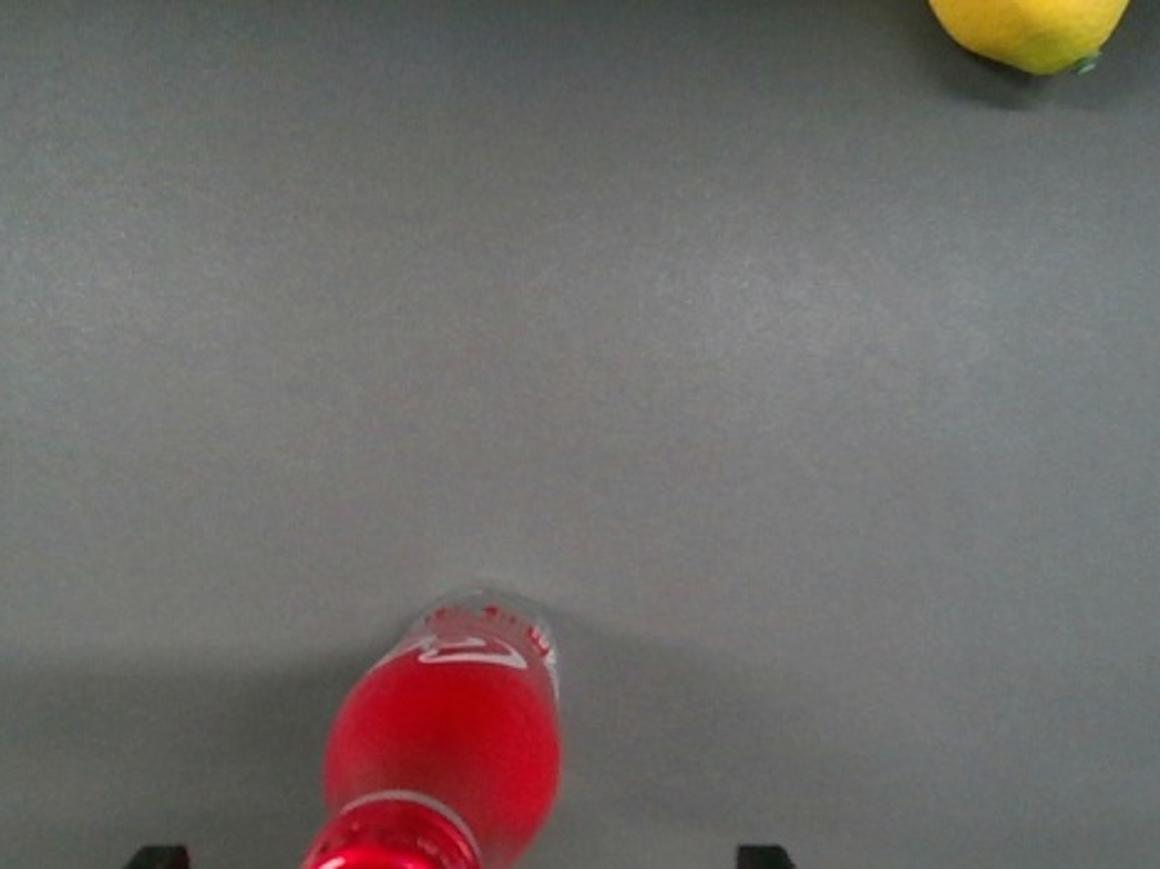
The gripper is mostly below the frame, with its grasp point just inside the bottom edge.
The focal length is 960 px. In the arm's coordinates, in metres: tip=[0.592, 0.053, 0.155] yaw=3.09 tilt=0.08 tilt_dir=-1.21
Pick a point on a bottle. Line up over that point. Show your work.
Bottle: pixel (438, 795)
Where the gripper would land: (452, 866)
Offset right in the picture ≈ -0.003 m
Offset up in the picture ≈ 0.010 m
Picture right, in the arm's axes = (cos(yaw), sin(yaw)) = (cos(3.09), sin(3.09)) = (-0.999, 0.052)
Picture up, in the arm's axes = (-sin(yaw), cos(yaw)) = (-0.052, -0.999)
Move = offset right × picture right + offset up × picture up = -0.003 × (-0.999, 0.052) + 0.010 × (-0.052, -0.999) = (0.002, -0.010) m
New position = tip + move = (0.592, 0.053) + (0.002, -0.010) = (0.594, 0.043) m
Distance to move = √(0.002² + (-0.010)²) = 0.010 m
Lined up already (within 0.02 m)? 0.010 < 0.02, so yes
